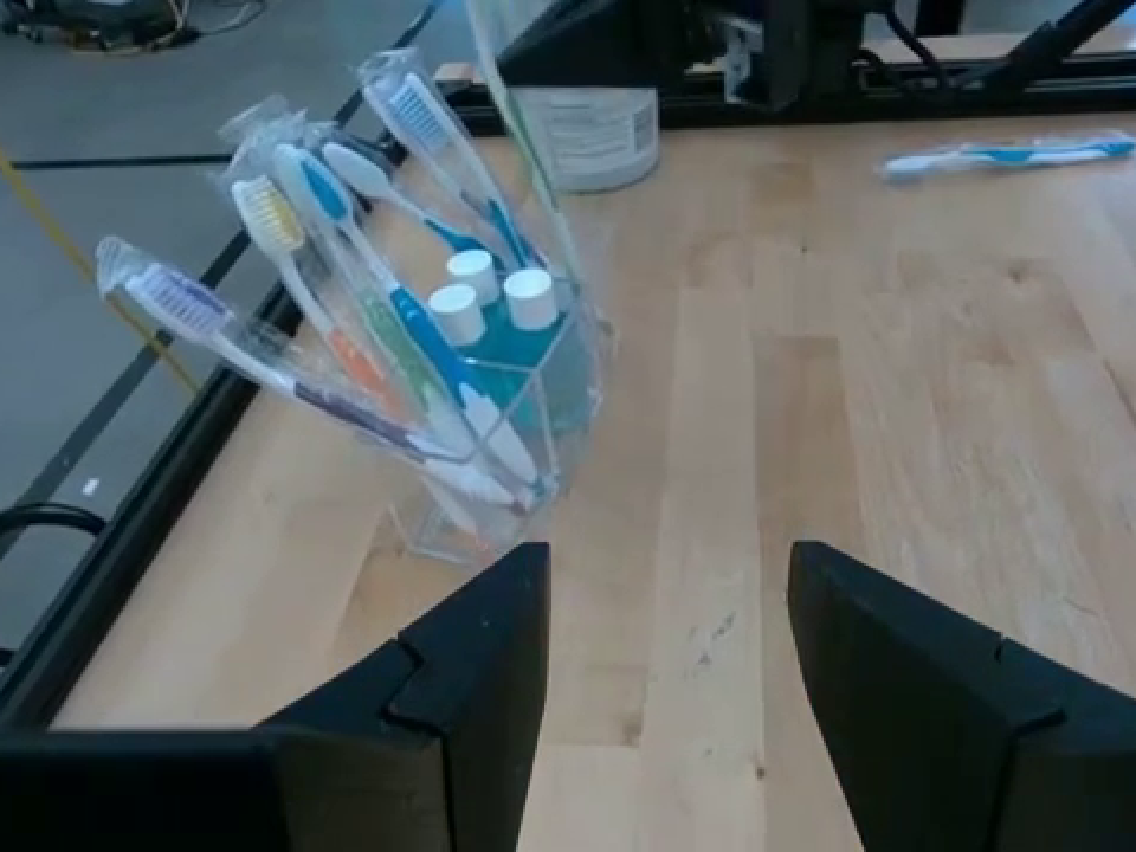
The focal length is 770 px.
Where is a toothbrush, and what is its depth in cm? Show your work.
Location: (481, 412)
Edges: (306, 164), (530, 481)
Apparent span = √((530 - 306)² + (481 - 164)²) = 388 px
Real span ≈ 16.3 cm
Depth = focal length · real span / apparent span = 770 · 16.3 / 388 = 32.3 cm
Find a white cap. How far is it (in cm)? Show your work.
Location: (528, 285)
Edges: (526, 271), (536, 329)
Apparent span = √((536 - 526)² + (329 - 271)²) = 59 px
Real span ≈ 2.7 cm
Depth = focal length · real span / apparent span = 770 · 2.7 / 59 = 35.2 cm
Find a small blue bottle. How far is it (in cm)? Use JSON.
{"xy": [545, 351], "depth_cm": 35.6}
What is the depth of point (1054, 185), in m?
0.536
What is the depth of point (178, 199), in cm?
254.2
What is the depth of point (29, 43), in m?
3.880
